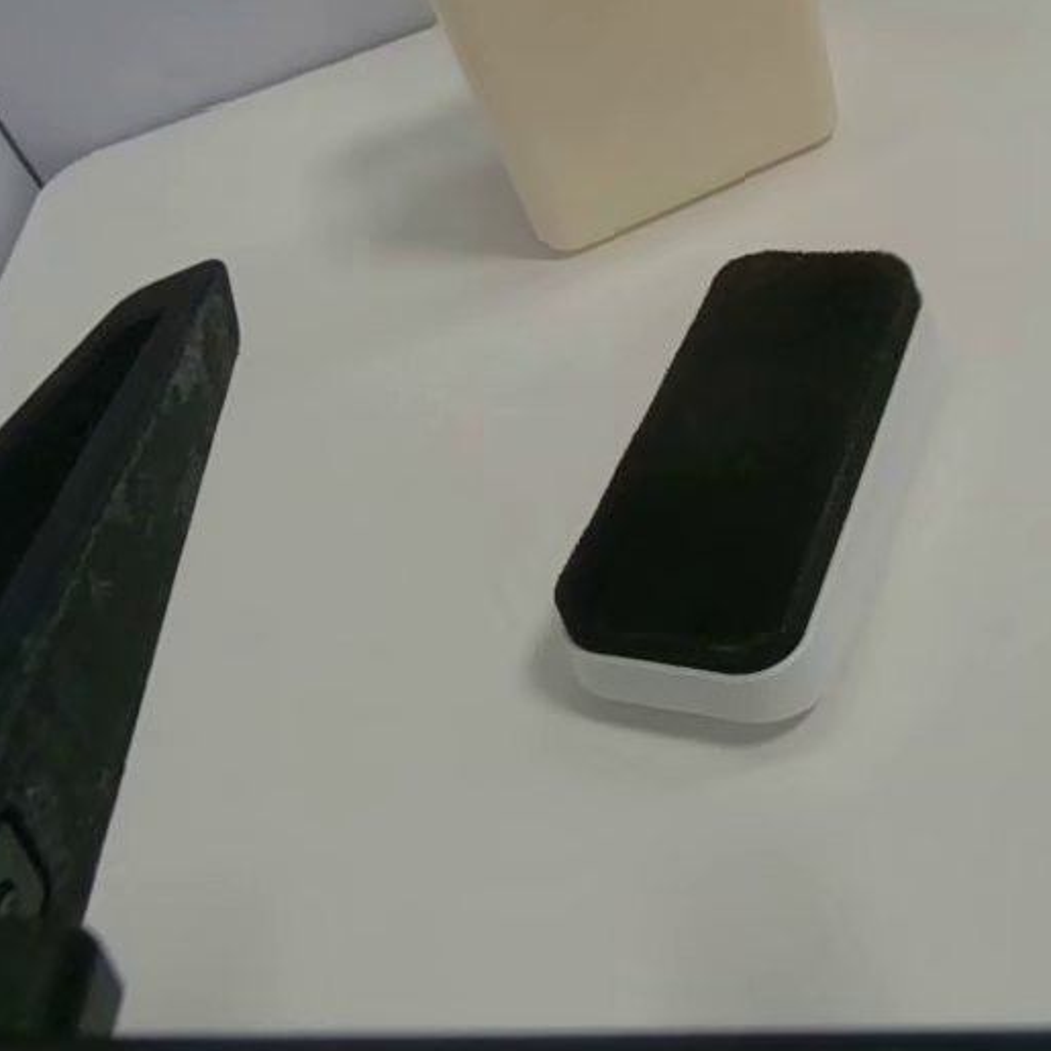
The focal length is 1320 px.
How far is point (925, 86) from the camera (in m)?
0.453
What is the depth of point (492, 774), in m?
0.290
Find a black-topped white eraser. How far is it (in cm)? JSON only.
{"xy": [727, 564], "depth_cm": 27.4}
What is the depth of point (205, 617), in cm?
36.2
